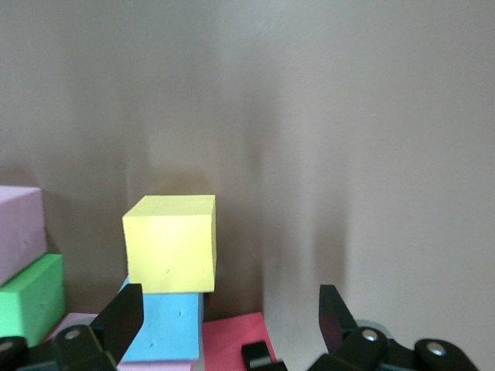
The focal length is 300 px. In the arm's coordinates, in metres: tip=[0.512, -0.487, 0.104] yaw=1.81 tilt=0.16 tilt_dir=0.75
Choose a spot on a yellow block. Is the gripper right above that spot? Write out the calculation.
Yellow block: at (168, 229)
Spot straight below the gripper: (229, 229)
Error right in the picture: about -0.041 m
Error up in the picture: about 0.025 m
Picture right, in the arm's axes = (cos(yaw), sin(yaw)) = (cos(1.81), sin(1.81)) = (-0.237, 0.972)
Picture up, in the arm's axes = (-sin(yaw), cos(yaw)) = (-0.972, -0.237)
Move = error right * picture right + error up * picture up = -0.041 * (-0.237, 0.972) + 0.025 * (-0.972, -0.237) = (-0.015, -0.046) m
Target = tip + move = (0.512, -0.487) + (-0.015, -0.046) = (0.497, -0.533) m
Distance to move = sqrt((-0.015)^2 + (-0.046)^2) = 0.048 m
Lined up (within 0.02 m)? 0.048 >= 0.02, so no
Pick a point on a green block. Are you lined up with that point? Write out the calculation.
Green block: at (32, 297)
Spot straight below the gripper: (229, 229)
Error right in the picture: about -0.153 m
Error up in the picture: about -0.033 m
Picture right, in the arm's axes = (cos(yaw), sin(yaw)) = (cos(1.81), sin(1.81)) = (-0.237, 0.972)
Picture up, in the arm's axes = (-sin(yaw), cos(yaw)) = (-0.972, -0.237)
Move = error right * picture right + error up * picture up = -0.153 * (-0.237, 0.972) + (-0.033) * (-0.972, -0.237) = (0.068, -0.141) m
Target = tip + move = (0.512, -0.487) + (0.068, -0.141) = (0.580, -0.628) m
Distance to move = sqrt(0.068^2 + (-0.141)^2) = 0.157 m
Lined up (within 0.02 m)? 0.157 >= 0.02, so no
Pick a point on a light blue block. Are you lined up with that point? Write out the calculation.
Light blue block: at (168, 334)
Spot straight below the gripper: (229, 229)
Error right in the picture: about -0.048 m
Error up in the picture: about -0.057 m
Picture right, in the arm's axes = (cos(yaw), sin(yaw)) = (cos(1.81), sin(1.81)) = (-0.237, 0.972)
Picture up, in the arm's axes = (-sin(yaw), cos(yaw)) = (-0.972, -0.237)
Move = error right * picture right + error up * picture up = -0.048 * (-0.237, 0.972) + (-0.057) * (-0.972, -0.237) = (0.067, -0.033) m
Target = tip + move = (0.512, -0.487) + (0.067, -0.033) = (0.579, -0.520) m
Distance to move = sqrt(0.067^2 + (-0.033)^2) = 0.075 m
Lined up (within 0.02 m)? 0.075 >= 0.02, so no
